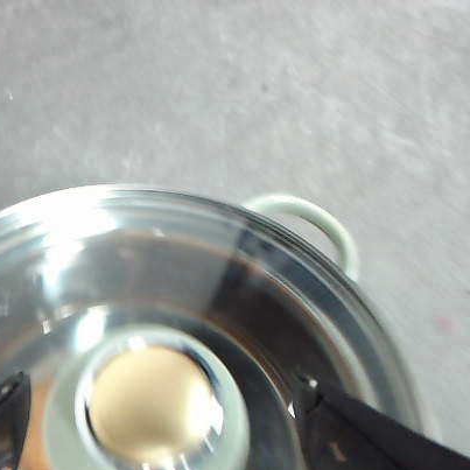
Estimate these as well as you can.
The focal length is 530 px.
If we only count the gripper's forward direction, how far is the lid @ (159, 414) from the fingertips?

2.3 centimetres.

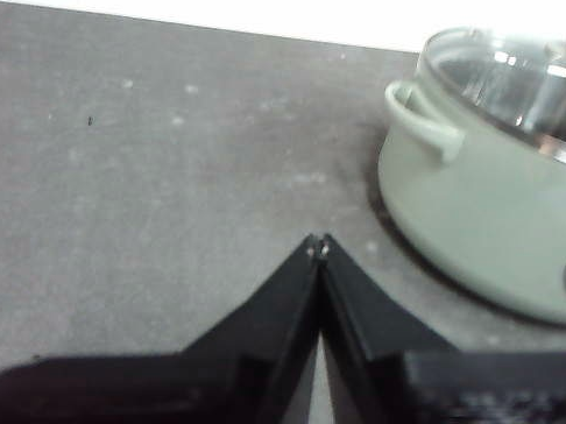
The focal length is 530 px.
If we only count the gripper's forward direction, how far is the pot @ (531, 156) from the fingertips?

18.2 centimetres.

